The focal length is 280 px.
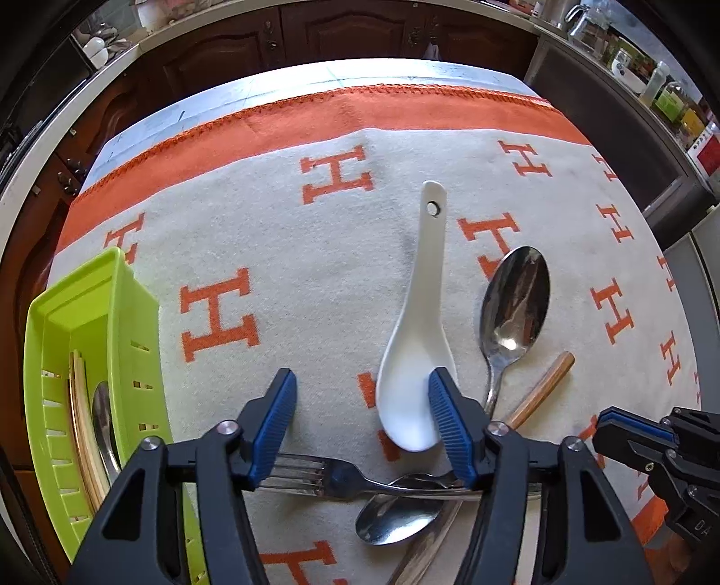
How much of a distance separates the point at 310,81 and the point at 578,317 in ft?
1.101

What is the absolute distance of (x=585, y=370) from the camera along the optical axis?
0.128 metres

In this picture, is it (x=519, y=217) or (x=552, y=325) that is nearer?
(x=552, y=325)

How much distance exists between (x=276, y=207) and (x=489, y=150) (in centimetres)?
18.0

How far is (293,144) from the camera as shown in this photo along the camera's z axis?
18.1 centimetres

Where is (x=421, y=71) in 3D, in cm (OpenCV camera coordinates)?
(7.9, -29.5, 24.9)

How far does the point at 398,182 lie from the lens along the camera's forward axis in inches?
6.60

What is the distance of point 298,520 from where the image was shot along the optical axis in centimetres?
10.1

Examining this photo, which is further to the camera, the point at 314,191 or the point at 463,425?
the point at 314,191

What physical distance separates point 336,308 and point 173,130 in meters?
0.274

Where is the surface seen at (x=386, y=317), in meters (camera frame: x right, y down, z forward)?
(0.014, 0.006, 0.137)

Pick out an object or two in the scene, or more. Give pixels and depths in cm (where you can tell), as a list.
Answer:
- big metal spoon [513,305]: 12.3 cm
- metal fork [338,479]: 10.7 cm
- small spoon [396,522]: 9.5 cm
- wooden chopstick [545,387]: 11.7 cm
- green tray [90,360]
- white ceramic spoon [419,338]: 12.4 cm

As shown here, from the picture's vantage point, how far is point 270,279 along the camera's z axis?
142mm

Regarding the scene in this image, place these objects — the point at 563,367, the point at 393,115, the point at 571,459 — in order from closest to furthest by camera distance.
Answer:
the point at 571,459, the point at 563,367, the point at 393,115

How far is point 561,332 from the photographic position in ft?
0.447

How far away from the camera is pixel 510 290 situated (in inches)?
4.88

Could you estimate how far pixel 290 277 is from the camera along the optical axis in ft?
0.469

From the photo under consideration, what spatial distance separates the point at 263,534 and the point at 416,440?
0.301 ft
